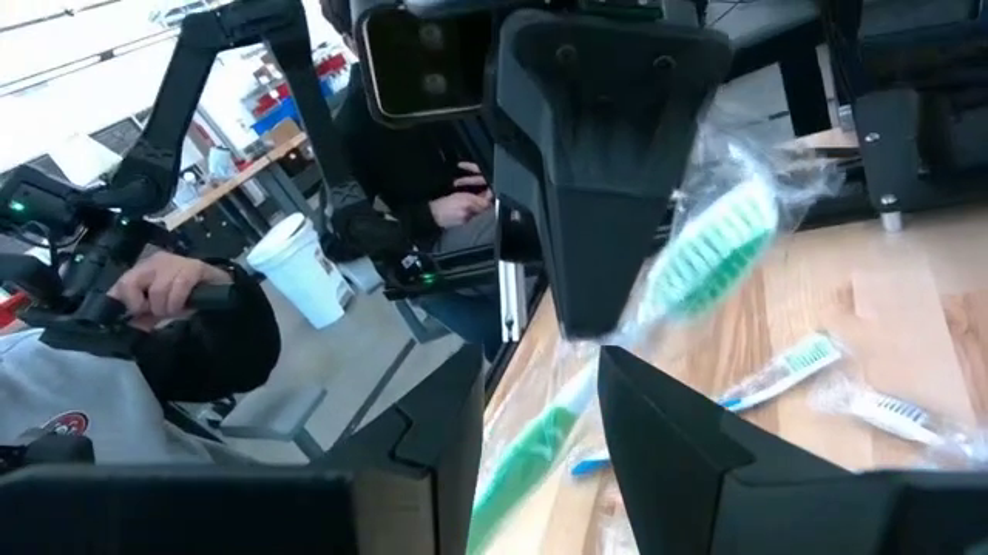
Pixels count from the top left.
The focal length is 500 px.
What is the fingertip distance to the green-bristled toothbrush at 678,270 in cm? 3.9 cm
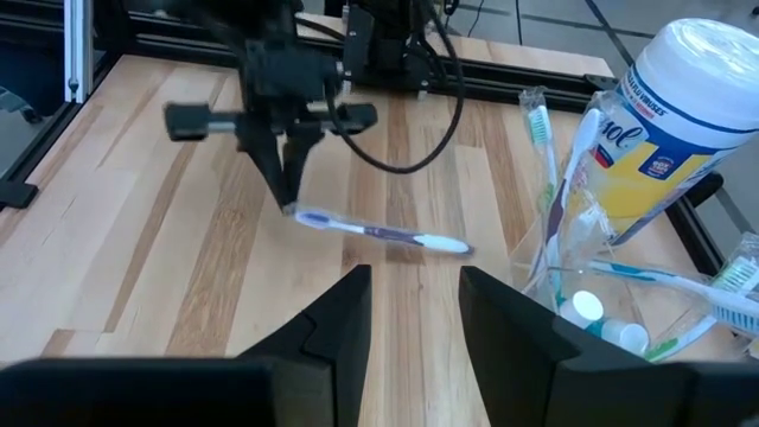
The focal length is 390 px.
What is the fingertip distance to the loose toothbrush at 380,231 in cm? 28.9 cm
